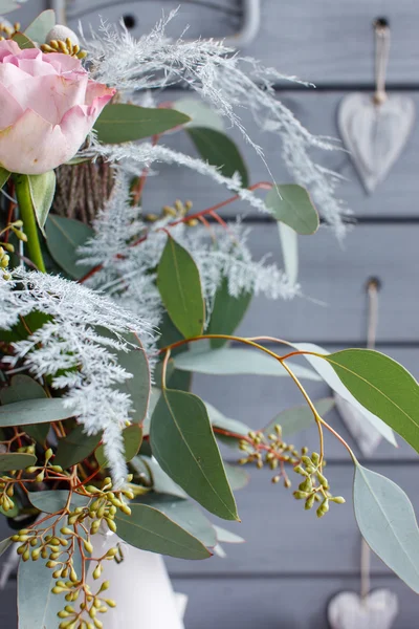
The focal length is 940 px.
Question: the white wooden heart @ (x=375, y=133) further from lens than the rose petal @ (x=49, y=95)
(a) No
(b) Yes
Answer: b

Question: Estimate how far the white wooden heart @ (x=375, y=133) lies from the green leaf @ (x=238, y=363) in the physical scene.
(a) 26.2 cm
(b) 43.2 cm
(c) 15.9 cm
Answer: a

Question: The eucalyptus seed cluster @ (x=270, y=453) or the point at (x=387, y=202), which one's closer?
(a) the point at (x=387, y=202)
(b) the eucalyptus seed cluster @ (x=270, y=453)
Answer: b

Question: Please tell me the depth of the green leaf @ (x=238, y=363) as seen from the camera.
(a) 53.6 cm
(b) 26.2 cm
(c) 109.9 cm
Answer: a

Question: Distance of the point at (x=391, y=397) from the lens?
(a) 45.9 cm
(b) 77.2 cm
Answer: a

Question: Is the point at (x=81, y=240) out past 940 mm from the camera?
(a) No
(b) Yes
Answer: a

